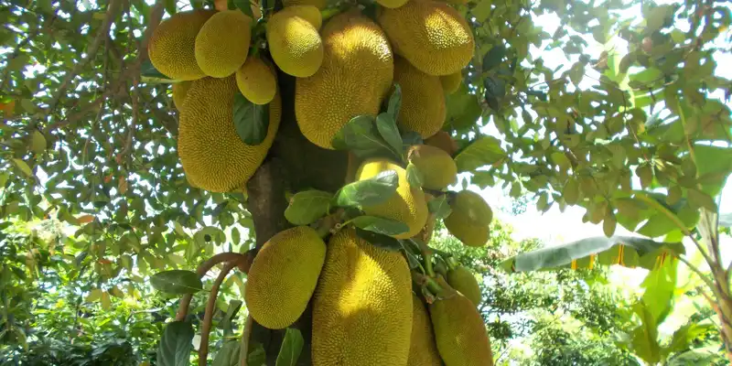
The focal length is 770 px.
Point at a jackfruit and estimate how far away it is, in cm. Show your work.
Pixel: (344, 79)
Edges: (311, 141), (371, 22)
Apparent size = √((371 − 311)² + (141 − 22)²) = 133 px
Actual size ≈ 35.8 cm
Depth = focal length × actual size / apparent size = 770 × 35.8 / 133 = 207.3 cm
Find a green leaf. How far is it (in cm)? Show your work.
Pixel: (368, 190)
Edges: (332, 203), (398, 180)
Apparent size = √((398 − 332)² + (203 − 180)²) = 70 px
Actual size ≈ 16.6 cm
Depth = focal length × actual size / apparent size = 770 × 16.6 / 70 = 182.6 cm
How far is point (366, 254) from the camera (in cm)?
196.4
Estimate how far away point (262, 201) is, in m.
2.119
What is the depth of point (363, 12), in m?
2.243
